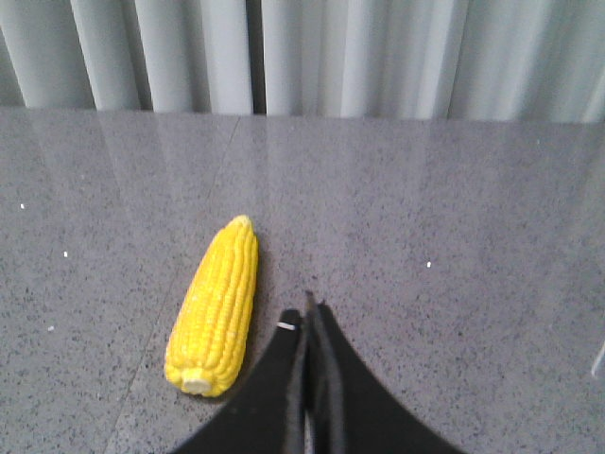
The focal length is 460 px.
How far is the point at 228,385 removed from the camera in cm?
30.4

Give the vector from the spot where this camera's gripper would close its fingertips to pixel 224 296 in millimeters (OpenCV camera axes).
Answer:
(-56, 25, 215)

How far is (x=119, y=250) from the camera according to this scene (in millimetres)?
443

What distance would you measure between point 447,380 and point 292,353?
27.5cm

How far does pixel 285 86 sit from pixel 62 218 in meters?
0.374

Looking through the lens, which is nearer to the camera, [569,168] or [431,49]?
[569,168]

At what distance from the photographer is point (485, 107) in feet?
2.363

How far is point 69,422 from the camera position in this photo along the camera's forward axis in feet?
0.988

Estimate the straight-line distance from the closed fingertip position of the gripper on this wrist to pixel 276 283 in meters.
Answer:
0.294

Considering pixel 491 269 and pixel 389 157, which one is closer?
pixel 491 269

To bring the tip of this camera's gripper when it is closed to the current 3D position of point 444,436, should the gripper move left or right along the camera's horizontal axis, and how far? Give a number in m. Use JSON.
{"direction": "right", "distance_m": 0.088}

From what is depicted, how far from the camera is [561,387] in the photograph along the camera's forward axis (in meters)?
0.325

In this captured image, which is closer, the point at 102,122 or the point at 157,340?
the point at 157,340

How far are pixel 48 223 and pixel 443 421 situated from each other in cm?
40.8

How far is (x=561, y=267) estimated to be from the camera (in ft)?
1.405

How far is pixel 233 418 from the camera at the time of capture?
0.229 feet

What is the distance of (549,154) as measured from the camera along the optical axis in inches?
24.01

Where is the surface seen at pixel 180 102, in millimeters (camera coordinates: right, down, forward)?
(-188, -178, 735)

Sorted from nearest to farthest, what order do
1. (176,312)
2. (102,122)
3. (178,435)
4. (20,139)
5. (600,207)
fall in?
(178,435) → (176,312) → (600,207) → (20,139) → (102,122)

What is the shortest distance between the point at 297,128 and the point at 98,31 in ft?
1.026

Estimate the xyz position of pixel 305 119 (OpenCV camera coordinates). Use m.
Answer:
(0.010, -0.145, 0.700)

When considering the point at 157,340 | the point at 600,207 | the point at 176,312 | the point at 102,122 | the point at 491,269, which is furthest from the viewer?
the point at 102,122

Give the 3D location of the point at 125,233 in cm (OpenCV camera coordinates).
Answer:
(-17.4, 1.7, 46.6)

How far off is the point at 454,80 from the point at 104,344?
599 millimetres

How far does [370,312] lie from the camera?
1.246 ft

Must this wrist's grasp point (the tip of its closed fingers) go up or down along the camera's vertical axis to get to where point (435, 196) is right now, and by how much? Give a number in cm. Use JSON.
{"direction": "up", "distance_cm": 5.4}

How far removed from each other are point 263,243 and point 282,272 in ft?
0.154
